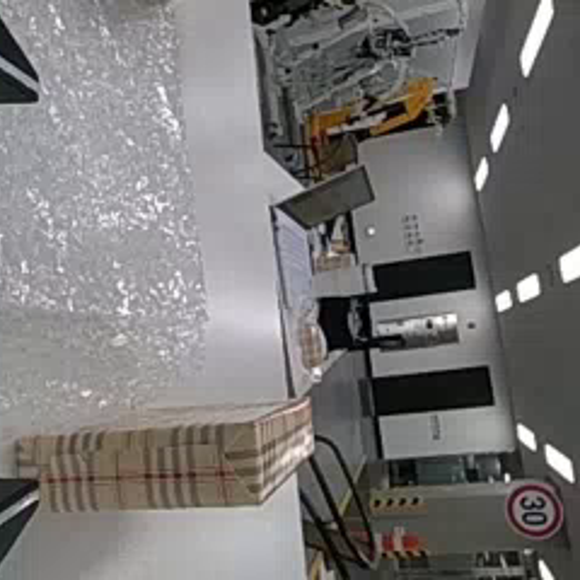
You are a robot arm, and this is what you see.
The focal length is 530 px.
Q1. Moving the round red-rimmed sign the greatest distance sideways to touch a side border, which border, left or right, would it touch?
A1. Left.

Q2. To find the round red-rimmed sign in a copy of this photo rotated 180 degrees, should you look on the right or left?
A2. Left.

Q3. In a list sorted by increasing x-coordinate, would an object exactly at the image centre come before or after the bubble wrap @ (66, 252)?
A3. After.

